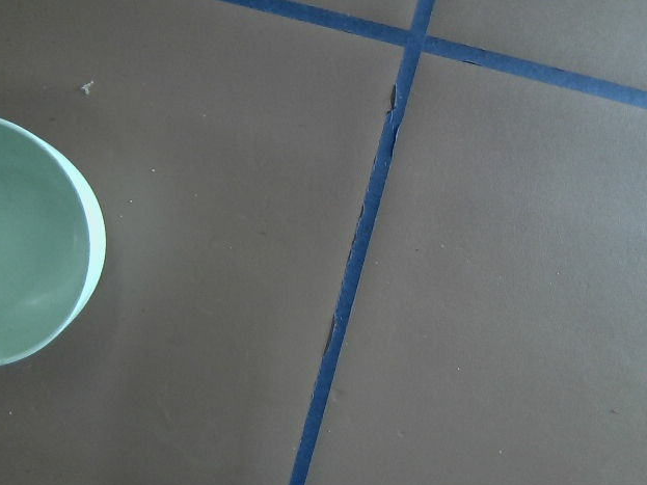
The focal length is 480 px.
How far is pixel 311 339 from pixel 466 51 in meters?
0.20

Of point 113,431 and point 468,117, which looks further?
point 113,431

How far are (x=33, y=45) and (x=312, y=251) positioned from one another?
21.6 cm

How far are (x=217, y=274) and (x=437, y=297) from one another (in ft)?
0.46

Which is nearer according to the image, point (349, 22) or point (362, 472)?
point (349, 22)

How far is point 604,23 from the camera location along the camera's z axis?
286 millimetres

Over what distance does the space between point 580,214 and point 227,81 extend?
23.2 centimetres

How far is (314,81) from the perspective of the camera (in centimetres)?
29.4

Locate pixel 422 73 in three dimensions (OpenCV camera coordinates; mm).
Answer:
(60, -103, 292)

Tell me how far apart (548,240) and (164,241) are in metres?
0.24

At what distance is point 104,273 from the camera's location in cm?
30.8

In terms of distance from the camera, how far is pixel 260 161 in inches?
11.77

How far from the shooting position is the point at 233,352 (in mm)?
309

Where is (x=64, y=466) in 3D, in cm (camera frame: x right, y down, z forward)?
(-17.1, 14.8, 31.7)

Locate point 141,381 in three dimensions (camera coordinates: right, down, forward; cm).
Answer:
(-11.8, 9.0, 31.2)

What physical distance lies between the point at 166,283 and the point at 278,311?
0.07 meters

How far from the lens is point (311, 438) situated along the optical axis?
312 millimetres

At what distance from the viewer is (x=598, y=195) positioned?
29.5cm

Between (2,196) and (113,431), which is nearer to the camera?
(2,196)

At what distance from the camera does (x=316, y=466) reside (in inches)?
12.33

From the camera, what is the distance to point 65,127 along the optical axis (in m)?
0.30
